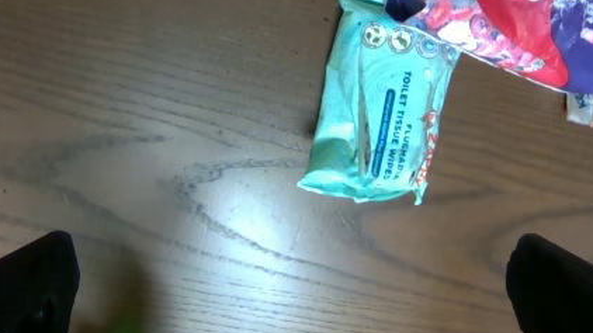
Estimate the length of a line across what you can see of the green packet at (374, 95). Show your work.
Physical size ≈ 6.5 cm
Edge pixels: (325, 85), (441, 109)
Apparent size = √((441 − 325)² + (109 − 85)²) = 118 px
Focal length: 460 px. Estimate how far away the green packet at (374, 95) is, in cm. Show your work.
Distance = focal length × physical size ÷ apparent size = 460 × 6.5 ÷ 118 = 25.3 cm
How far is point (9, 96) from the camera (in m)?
0.271
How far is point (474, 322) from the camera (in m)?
0.331
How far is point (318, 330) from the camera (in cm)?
32.6
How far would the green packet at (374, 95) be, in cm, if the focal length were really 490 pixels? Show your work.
Distance = focal length × physical size ÷ apparent size = 490 × 6.5 ÷ 118 = 27.0 cm
